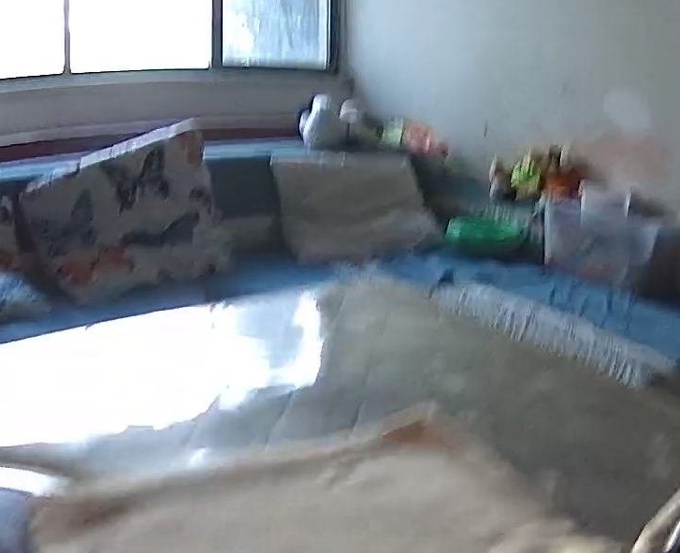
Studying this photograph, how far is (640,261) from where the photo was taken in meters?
2.012

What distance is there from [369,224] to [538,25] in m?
1.043

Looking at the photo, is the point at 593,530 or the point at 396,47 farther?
the point at 396,47

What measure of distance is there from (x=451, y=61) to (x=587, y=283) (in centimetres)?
123.6

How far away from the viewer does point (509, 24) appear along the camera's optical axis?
2.601 m

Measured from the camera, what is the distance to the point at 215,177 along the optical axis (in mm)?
2287

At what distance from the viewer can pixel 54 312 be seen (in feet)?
5.724

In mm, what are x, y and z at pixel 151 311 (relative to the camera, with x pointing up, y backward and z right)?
(-84, -1785, -496)

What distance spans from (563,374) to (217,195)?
1.815 m

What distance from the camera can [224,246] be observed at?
7.186 ft

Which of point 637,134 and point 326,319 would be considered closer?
point 326,319

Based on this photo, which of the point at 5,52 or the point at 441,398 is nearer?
the point at 441,398

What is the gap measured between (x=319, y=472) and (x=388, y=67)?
303.7cm

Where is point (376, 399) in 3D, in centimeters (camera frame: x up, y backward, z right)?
(-9.7, -54.6, 2.9)

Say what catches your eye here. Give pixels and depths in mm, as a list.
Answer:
- blue corner sofa (97,298): 1885 mm

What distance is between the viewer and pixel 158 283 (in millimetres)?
2010

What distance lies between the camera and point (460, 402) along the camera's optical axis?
1.799 feet

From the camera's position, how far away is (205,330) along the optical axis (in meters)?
0.685
